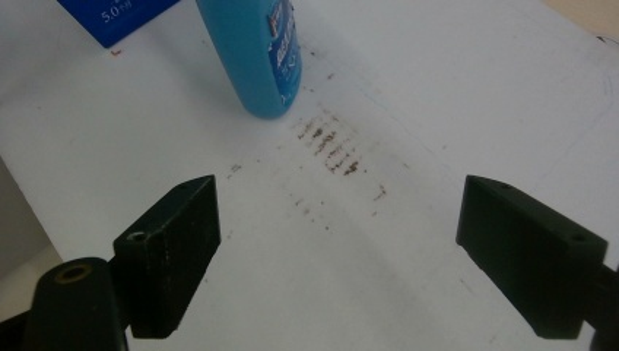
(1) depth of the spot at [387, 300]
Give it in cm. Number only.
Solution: 24.6
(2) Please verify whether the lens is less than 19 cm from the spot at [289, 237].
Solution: Nope.
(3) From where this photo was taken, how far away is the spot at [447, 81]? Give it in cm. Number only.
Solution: 29.8
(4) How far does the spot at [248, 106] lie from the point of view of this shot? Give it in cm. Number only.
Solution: 27.7
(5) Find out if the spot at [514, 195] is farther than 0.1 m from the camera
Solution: Nope.
